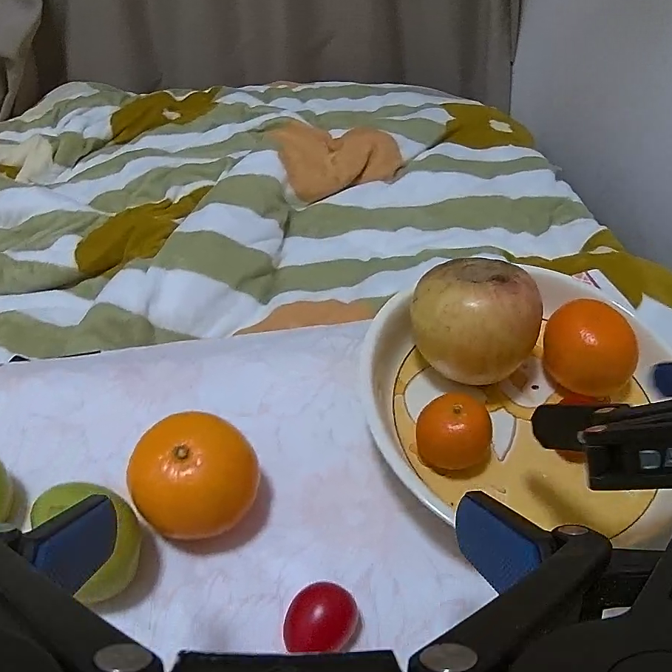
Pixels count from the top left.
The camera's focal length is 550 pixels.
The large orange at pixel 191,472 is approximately 2.2 in in width.
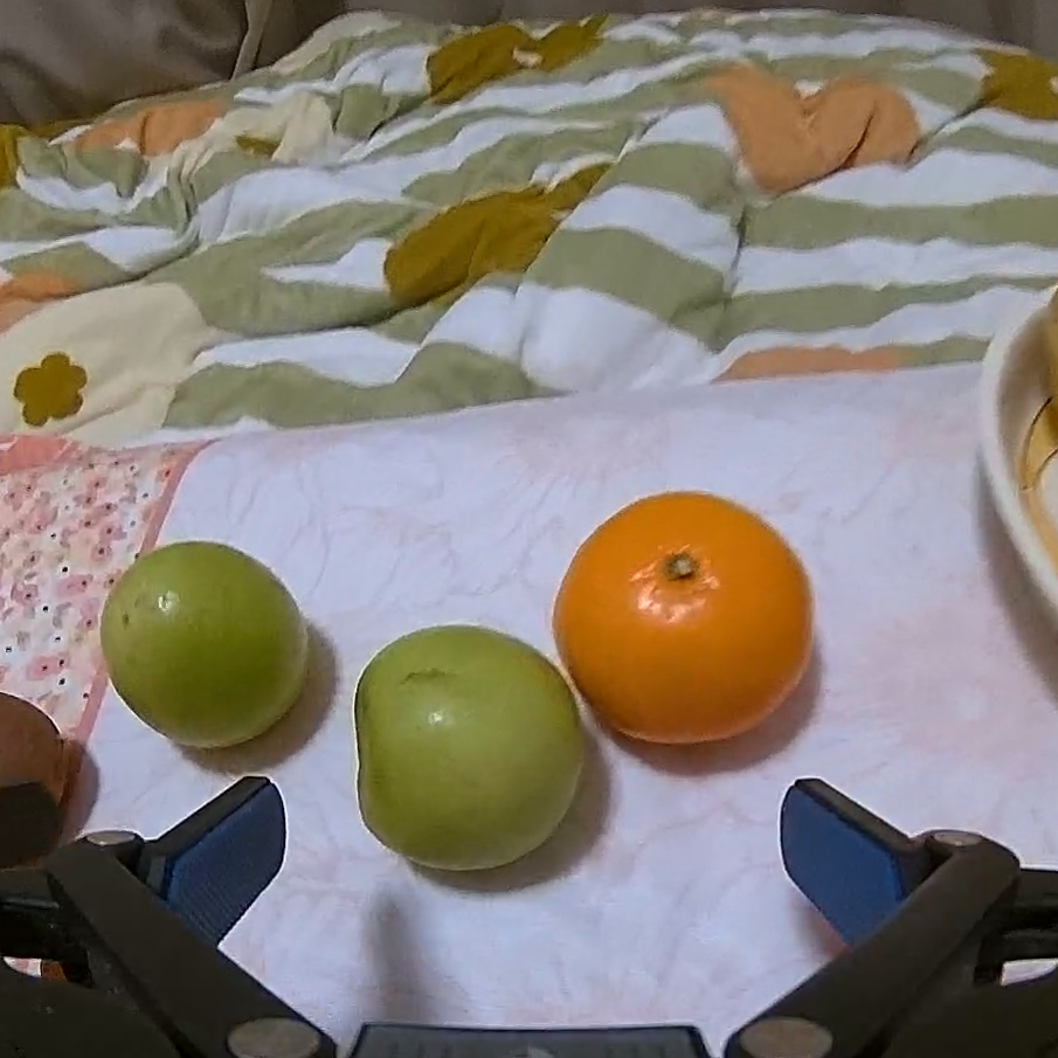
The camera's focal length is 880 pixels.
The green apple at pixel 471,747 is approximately 1.8 in in width.
